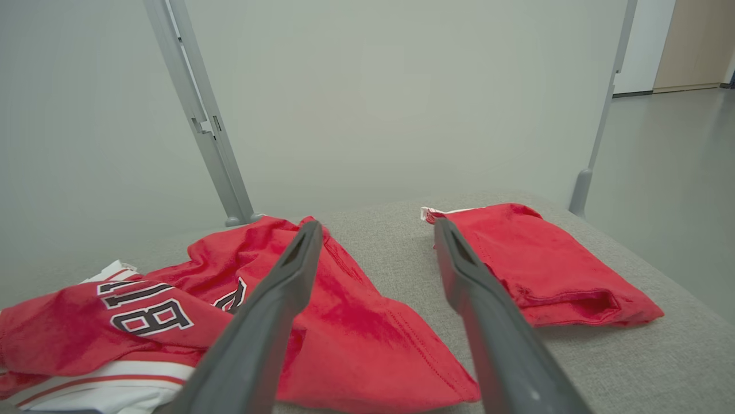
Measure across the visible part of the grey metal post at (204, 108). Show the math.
True span ≈ 7.8 cm
Opposite edges: (185, 115), (216, 104)
Apparent span = √((216 - 185)² + (115 - 104)²) = 33 px
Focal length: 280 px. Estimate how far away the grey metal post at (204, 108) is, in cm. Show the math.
Distance = focal length × true span / apparent span = 280 × 7.8 / 33 = 66.2 cm
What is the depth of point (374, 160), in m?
0.738
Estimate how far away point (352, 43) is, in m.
0.613
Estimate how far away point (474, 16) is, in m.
0.608
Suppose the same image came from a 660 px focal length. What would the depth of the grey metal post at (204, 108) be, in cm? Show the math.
Distance = focal length × true span / apparent span = 660 × 7.8 / 33 = 156.0 cm
